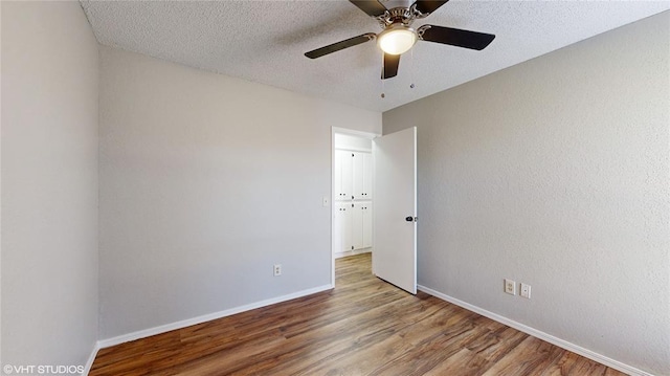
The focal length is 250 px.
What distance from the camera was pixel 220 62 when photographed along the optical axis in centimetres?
219

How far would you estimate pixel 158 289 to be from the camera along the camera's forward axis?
6.95 ft

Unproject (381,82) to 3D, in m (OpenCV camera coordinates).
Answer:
(0.48, -1.09, 2.61)

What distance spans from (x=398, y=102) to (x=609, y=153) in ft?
6.56

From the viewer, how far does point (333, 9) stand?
156 cm

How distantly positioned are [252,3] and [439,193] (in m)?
2.45

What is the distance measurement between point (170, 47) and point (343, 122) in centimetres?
190

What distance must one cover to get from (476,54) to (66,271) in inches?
122

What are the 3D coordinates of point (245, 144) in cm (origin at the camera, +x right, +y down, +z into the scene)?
(-90, -44, 254)

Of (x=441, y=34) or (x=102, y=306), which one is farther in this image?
(x=102, y=306)

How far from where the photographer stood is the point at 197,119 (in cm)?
229

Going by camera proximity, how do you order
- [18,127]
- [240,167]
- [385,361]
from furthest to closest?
[240,167] > [385,361] > [18,127]

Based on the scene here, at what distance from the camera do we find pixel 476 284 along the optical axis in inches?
99.7

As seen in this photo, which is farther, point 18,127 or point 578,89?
point 578,89

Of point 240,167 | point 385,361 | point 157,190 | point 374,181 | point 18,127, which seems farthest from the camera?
point 374,181

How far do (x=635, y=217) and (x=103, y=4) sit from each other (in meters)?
3.64

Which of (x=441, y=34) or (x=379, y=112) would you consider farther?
(x=379, y=112)

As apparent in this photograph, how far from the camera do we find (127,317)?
6.57 feet

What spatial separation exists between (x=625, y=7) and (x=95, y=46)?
3.53 metres

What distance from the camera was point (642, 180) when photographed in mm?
1653

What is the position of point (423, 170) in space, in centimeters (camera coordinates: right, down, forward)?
(107, -21, 305)

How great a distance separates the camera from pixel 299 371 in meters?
1.70

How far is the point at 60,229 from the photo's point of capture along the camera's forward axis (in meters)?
1.26
